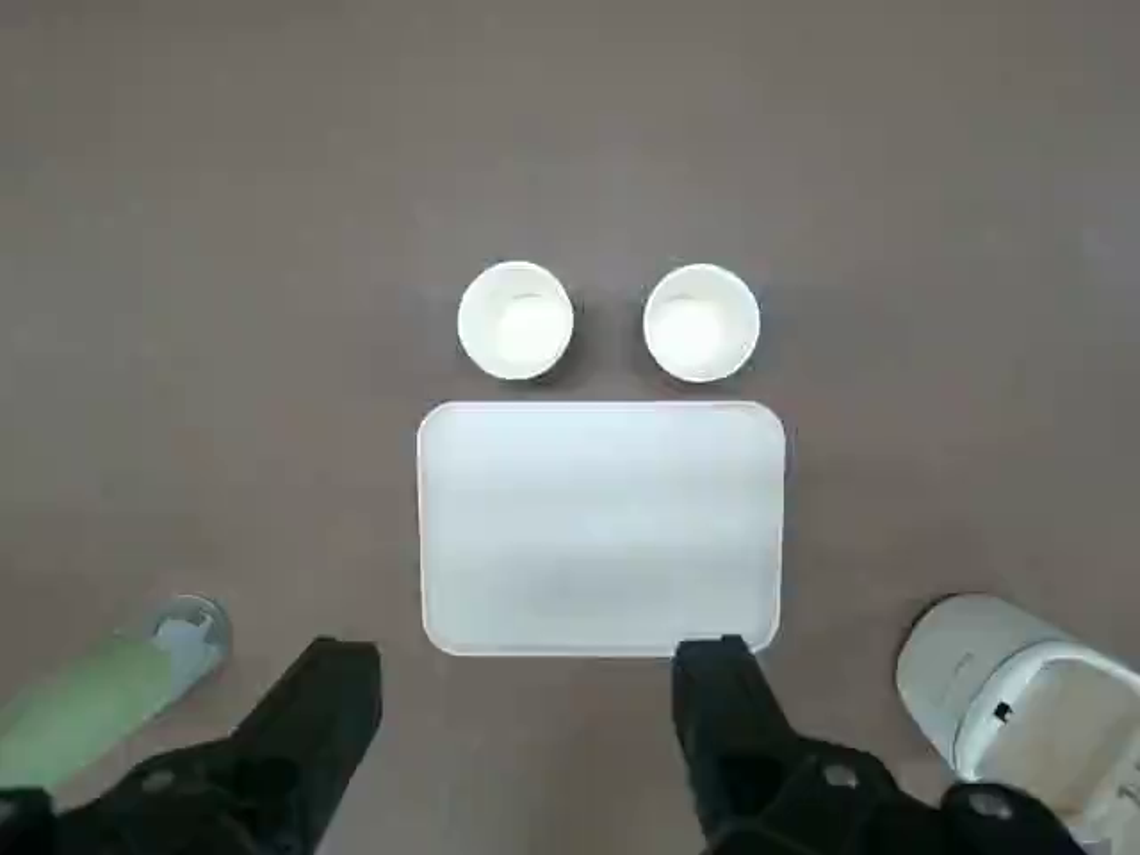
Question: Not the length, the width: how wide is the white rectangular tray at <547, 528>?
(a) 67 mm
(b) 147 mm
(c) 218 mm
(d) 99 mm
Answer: (c) 218 mm

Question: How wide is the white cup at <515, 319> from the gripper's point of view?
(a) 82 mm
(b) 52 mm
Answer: (a) 82 mm

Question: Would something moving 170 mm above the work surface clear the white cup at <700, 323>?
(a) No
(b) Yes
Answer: (b) Yes

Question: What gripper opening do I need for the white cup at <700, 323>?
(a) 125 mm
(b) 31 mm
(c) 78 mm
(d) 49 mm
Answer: (c) 78 mm

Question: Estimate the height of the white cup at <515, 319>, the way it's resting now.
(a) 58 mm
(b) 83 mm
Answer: (b) 83 mm

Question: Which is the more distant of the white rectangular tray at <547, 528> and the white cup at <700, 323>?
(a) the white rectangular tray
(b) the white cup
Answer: (a) the white rectangular tray

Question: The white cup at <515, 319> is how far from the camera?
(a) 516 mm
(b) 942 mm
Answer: (a) 516 mm

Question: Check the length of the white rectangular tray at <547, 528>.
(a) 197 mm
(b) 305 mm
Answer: (b) 305 mm

